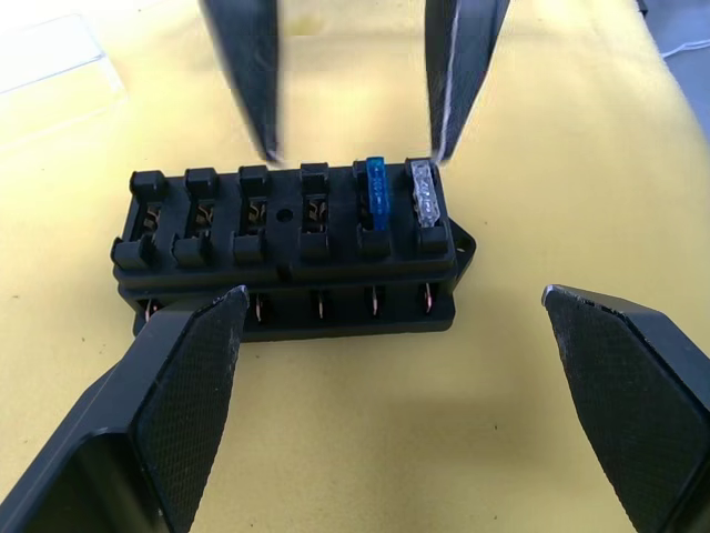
Let me know the depth of pixel <66, 310>.
Answer:
0.129 meters
What's the camera depth reading for pixel <14, 314>?
Answer:
0.128 meters
farther from camera: pixel <357, 464> or pixel <235, 44>?
Answer:
pixel <357, 464>
How far back from the lens is pixel <656, 187>?
Answer:
0.150 meters
Distance from pixel <66, 310> to pixel <231, 203>?
Answer:
0.062 meters
